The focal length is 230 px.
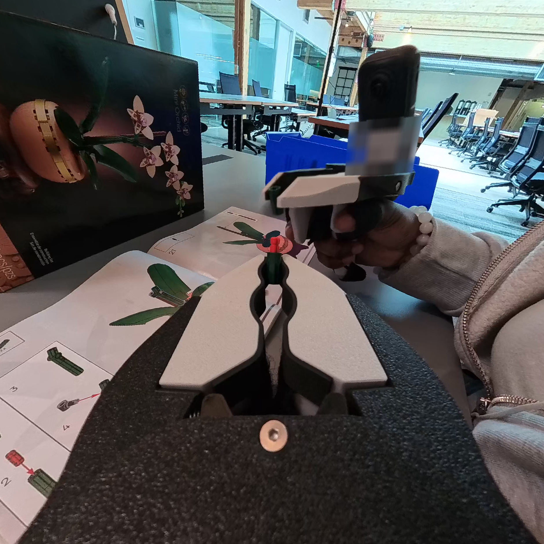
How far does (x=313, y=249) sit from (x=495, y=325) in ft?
0.683

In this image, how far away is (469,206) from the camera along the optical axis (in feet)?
9.721

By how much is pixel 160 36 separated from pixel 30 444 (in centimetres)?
638.9

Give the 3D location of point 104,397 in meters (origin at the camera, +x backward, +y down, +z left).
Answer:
(-0.061, 0.033, 0.044)

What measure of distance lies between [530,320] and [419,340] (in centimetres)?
8.0

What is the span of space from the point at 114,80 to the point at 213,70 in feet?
19.822

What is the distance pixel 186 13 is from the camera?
412.6 centimetres

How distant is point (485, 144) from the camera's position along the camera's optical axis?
16.255ft

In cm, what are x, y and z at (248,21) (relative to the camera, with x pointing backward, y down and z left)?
(-363.7, -384.4, 35.6)

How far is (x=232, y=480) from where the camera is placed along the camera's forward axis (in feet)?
0.143

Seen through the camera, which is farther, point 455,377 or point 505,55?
point 505,55

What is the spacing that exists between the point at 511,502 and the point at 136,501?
18.1 cm

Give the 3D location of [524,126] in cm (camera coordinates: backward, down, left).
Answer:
(-303.2, -189.4, -329.6)

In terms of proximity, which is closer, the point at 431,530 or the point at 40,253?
the point at 431,530

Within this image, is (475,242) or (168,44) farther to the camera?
(168,44)

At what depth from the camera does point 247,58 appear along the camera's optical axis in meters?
3.913

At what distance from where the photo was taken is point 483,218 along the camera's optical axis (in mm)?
2664

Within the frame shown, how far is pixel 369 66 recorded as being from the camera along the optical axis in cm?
18.5

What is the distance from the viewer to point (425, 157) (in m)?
4.800

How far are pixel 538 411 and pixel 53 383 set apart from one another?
28.7 centimetres

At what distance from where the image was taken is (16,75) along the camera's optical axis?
0.171 metres

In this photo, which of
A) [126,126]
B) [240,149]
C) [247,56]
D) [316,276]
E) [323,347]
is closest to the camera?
[323,347]

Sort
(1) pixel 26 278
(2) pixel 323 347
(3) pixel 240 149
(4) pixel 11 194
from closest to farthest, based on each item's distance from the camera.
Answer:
(2) pixel 323 347 → (4) pixel 11 194 → (1) pixel 26 278 → (3) pixel 240 149
